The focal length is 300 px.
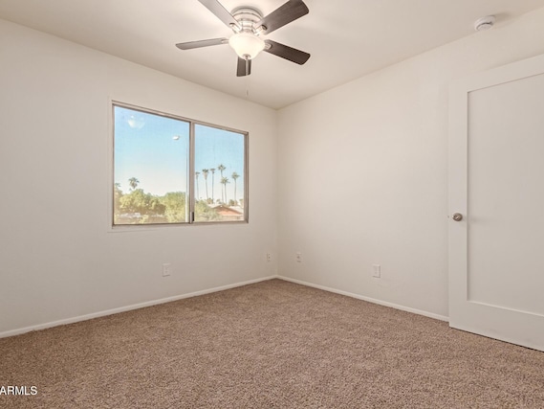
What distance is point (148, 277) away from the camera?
3099mm

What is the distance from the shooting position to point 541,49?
7.08ft

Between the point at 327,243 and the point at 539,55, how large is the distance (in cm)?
249

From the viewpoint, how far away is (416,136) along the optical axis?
112 inches

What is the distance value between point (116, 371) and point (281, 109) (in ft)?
11.7

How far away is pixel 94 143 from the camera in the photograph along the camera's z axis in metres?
2.78

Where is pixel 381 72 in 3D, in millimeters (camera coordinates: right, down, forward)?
(1135, -1360, 3116)

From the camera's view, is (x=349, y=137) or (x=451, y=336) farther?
(x=349, y=137)

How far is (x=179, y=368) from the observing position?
6.10ft

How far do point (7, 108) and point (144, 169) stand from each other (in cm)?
115

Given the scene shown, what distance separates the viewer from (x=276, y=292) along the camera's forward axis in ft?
11.7

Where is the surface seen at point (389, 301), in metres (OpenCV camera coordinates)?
(1.19, 0.97, 3.05)

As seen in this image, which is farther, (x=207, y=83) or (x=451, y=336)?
(x=207, y=83)

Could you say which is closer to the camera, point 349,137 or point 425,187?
point 425,187

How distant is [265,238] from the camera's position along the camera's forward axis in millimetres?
4197

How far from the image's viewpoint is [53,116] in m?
2.56

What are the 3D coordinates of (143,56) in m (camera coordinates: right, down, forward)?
(-1.21, -1.40, 2.90)

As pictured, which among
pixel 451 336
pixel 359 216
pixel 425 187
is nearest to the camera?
pixel 451 336

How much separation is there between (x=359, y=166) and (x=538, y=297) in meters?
1.86

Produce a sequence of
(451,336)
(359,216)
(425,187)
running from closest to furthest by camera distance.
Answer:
(451,336), (425,187), (359,216)

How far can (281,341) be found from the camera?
2236mm

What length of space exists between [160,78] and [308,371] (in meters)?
3.04

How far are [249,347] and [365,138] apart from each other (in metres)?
2.36
